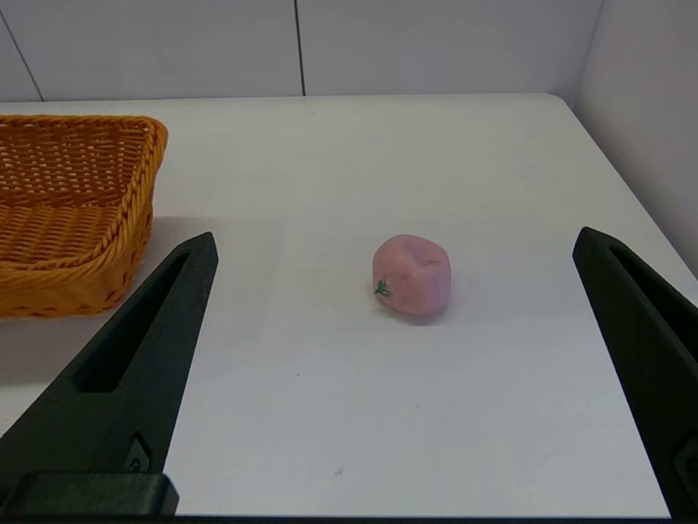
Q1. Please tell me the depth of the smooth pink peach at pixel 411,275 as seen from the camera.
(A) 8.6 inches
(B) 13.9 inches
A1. (B) 13.9 inches

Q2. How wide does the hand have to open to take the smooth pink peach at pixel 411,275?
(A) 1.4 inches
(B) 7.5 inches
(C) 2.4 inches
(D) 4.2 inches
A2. (C) 2.4 inches

